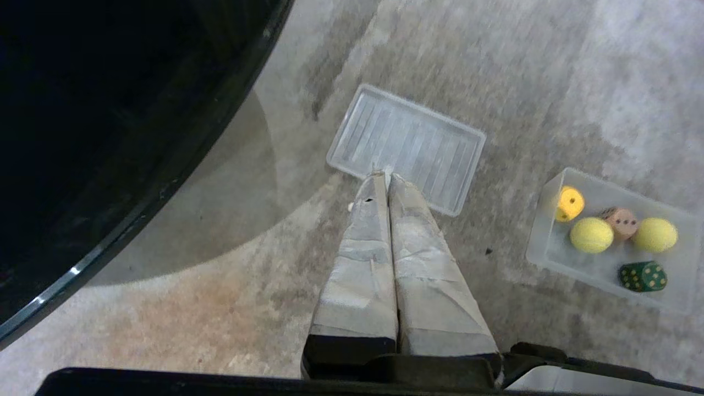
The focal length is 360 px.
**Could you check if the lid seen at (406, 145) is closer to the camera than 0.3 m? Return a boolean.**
False

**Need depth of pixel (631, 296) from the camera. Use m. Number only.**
0.647

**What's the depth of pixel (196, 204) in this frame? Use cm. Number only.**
63.8

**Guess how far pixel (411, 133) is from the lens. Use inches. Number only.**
27.6

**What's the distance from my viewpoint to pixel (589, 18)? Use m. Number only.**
0.802

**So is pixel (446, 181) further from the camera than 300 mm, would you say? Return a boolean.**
True

